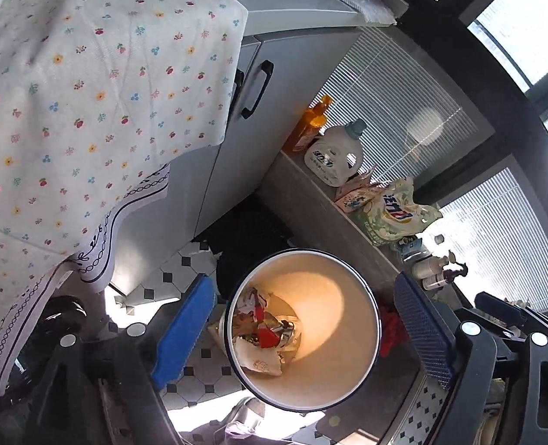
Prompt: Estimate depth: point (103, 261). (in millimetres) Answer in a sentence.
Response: From the lens, point (103, 261) is about 293 mm away.

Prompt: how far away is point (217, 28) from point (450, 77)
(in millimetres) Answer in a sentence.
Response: The actual distance between point (450, 77) and point (217, 28) is close to 618 mm.

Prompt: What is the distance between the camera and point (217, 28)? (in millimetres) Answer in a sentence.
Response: In camera coordinates, point (217, 28) has a depth of 190 mm.

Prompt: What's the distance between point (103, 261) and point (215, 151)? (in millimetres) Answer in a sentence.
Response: Measured in 3D, the distance from point (103, 261) to point (215, 151) is 288 mm.

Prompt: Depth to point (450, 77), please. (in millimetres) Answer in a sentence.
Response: The distance between the lens and point (450, 77) is 496 mm.

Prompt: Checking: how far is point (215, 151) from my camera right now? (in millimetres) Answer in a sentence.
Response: The image puts point (215, 151) at a depth of 484 mm.

